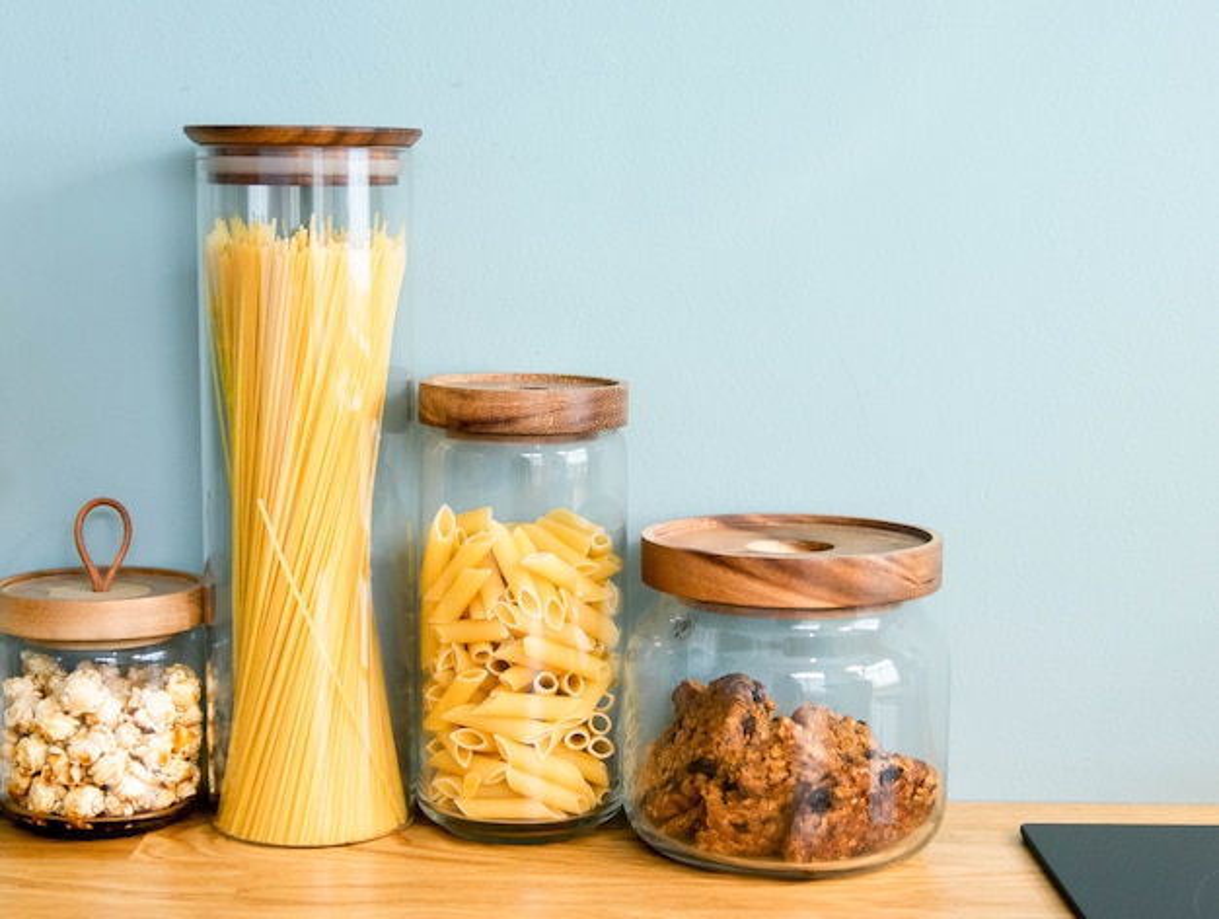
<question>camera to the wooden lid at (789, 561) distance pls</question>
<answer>about 40.3 inches</answer>
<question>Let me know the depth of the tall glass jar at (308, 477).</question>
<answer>about 42.0 inches</answer>
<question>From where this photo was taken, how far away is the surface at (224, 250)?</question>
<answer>about 41.9 inches</answer>
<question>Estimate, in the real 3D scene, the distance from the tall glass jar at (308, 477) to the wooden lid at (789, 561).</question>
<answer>about 8.1 inches</answer>
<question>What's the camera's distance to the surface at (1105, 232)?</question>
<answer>about 44.3 inches</answer>
